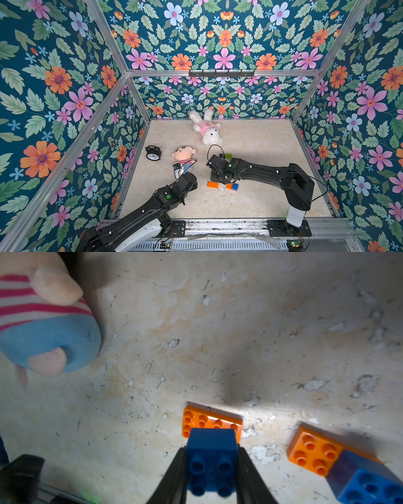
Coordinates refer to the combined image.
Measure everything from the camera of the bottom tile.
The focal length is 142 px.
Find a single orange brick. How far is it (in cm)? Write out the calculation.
Pixel: (212, 421)
Edge pixels: (182, 421), (242, 427)
Span in pixels = sqrt((242 - 182)^2 + (427 - 421)^2) = 60 px
Real span ≈ 6.3 cm
Distance from the camera = focal length * real span / span in pixels = 142 * 6.3 / 60 = 14.9 cm
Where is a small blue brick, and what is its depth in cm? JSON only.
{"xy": [211, 459], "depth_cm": 7.9}
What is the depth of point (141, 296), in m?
0.150
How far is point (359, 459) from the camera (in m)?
0.106
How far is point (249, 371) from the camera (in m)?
0.134
